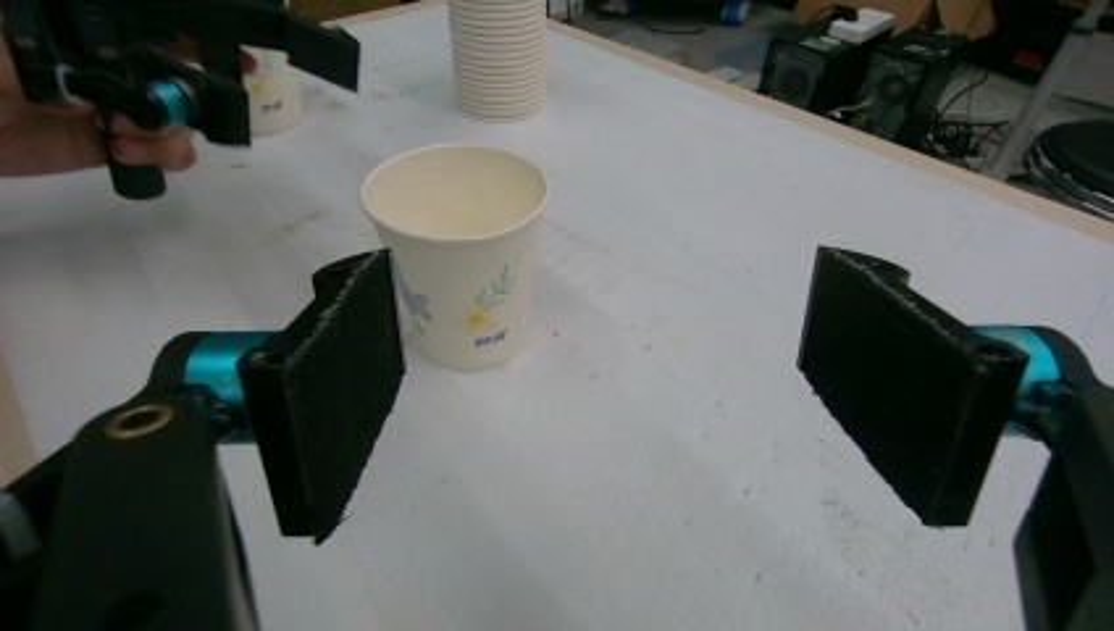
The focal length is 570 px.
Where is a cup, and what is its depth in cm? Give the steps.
Pixel: (453, 195)
Opposite edges: (453, 145), (453, 366)
Size in pixels = 366 − 145 = 221 px
Actual size ≈ 9.7 cm
Depth = focal length × actual size ÷ size in pixels = 570 × 9.7 ÷ 221 = 25.0 cm
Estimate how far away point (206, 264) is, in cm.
31.2
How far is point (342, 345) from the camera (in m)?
0.08
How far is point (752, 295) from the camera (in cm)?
30.2
